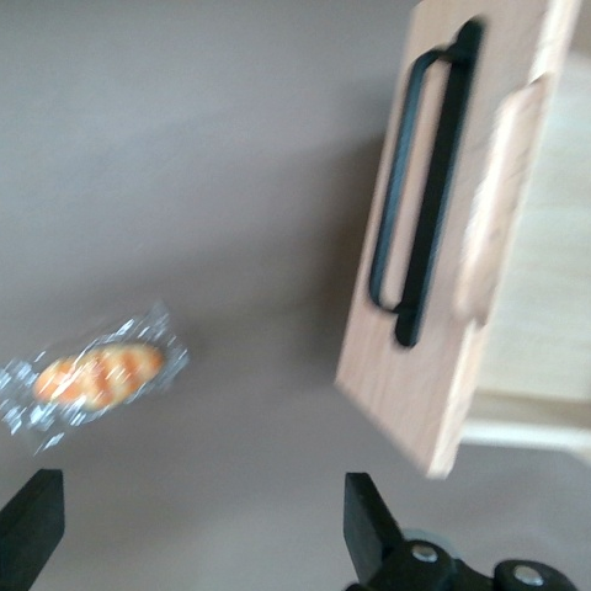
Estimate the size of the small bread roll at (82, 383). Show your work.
Physical span ≈ 14.0 cm
Edges: (35, 397), (163, 360)
Span in the image = √((163 − 35)² + (397 − 360)²) = 133 px
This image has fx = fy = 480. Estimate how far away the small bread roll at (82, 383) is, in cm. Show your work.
Depth = focal length × physical span / span in the image = 480 × 14.0 / 133 = 50.5 cm
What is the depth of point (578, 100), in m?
0.385
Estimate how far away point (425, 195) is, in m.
0.298
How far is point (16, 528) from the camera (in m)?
0.116
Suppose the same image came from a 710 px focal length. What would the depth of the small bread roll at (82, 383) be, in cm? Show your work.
Depth = focal length × physical span / span in the image = 710 × 14.0 / 133 = 74.7 cm
